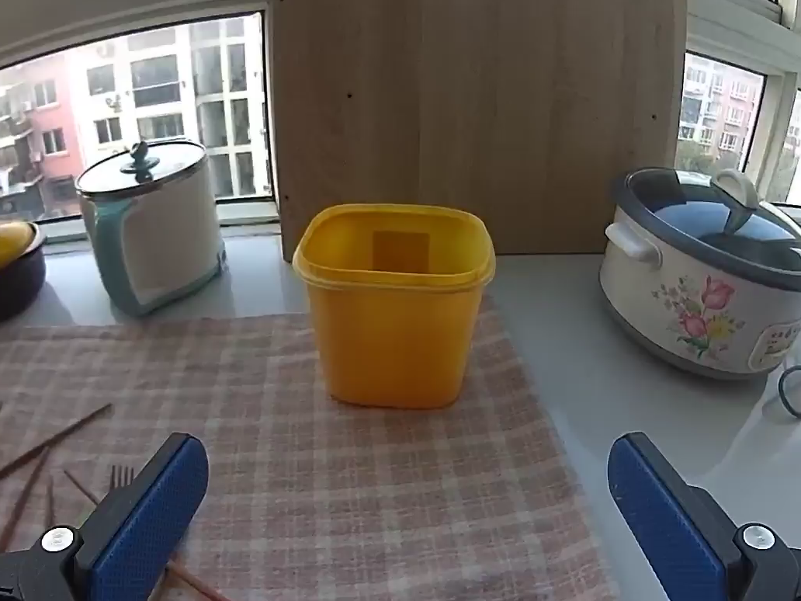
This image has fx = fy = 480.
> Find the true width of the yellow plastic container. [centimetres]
approx. 12.1 cm
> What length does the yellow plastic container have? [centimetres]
approx. 17.2 cm
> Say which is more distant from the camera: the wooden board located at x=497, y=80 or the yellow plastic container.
the wooden board
